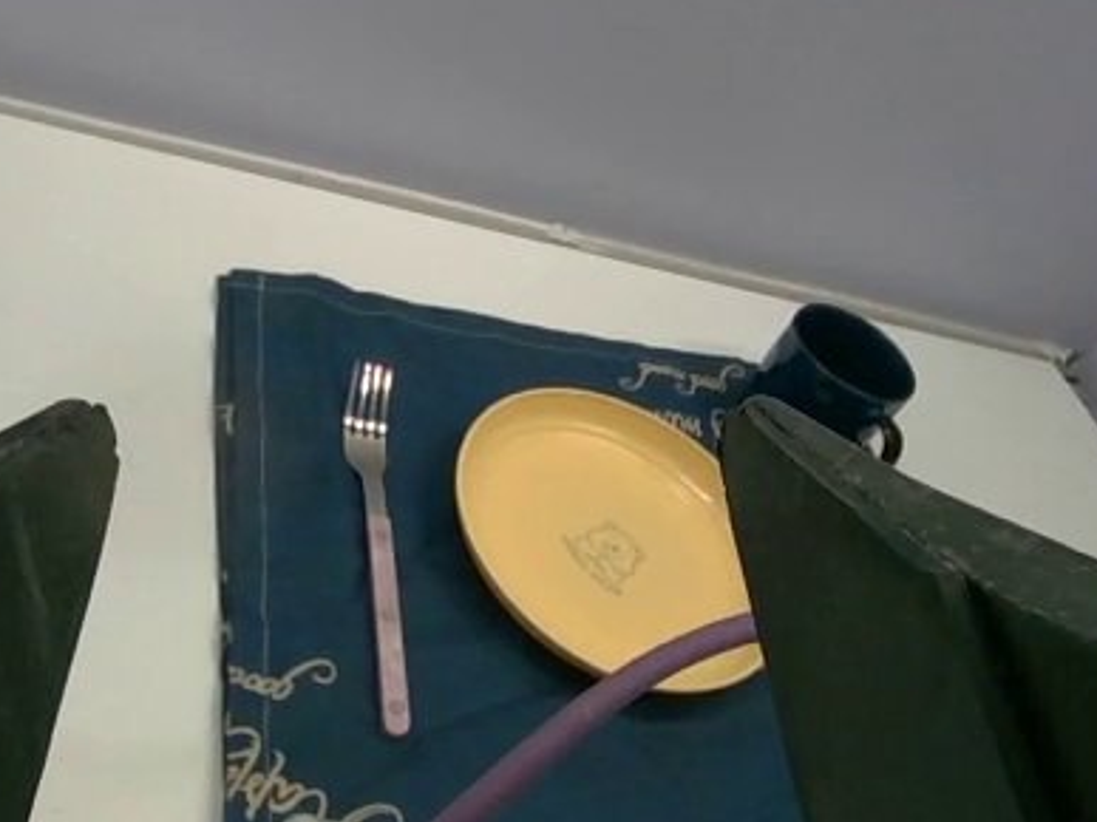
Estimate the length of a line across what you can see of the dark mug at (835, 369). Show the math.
Actual size ≈ 8.5 cm
Opposite edges: (778, 340), (901, 404)
Size in the image = √((901 - 778)² + (404 - 340)²) = 139 px
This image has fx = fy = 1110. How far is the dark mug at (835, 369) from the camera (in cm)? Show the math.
Distance = focal length × actual size / size in the image = 1110 × 8.5 / 139 = 67.9 cm
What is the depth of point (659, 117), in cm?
81.7
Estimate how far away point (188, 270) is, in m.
0.665
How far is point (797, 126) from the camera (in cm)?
83.8
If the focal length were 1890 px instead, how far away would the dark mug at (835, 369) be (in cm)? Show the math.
Distance = focal length × actual size / size in the image = 1890 × 8.5 / 139 = 115.6 cm
